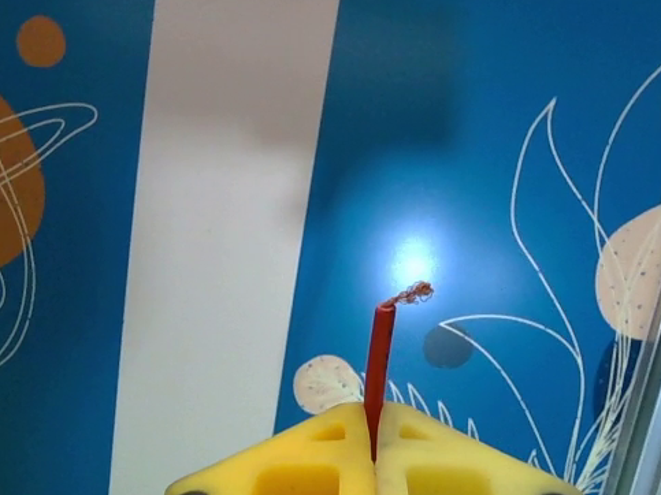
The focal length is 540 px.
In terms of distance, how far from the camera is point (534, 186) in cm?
35.9

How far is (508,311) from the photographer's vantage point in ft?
1.237

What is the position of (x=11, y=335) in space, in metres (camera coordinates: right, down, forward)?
(-0.242, 0.067, 0.424)

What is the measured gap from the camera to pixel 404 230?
37.5 centimetres

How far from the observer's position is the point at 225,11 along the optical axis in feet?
1.190

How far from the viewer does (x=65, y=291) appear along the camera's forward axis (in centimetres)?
41.3

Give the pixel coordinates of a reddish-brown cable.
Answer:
(379, 352)

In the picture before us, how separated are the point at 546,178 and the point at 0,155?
386 mm

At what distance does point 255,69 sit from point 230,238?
11.9cm

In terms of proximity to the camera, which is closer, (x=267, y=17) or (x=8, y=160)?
(x=267, y=17)

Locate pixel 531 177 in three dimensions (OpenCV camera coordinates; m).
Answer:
(0.137, -0.048, 0.358)

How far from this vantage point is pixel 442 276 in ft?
1.240

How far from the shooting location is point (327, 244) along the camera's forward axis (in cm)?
38.3

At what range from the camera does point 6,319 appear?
42.2cm

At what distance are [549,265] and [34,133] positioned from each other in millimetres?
376

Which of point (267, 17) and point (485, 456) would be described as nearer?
point (485, 456)

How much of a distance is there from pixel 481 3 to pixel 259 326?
0.270 meters
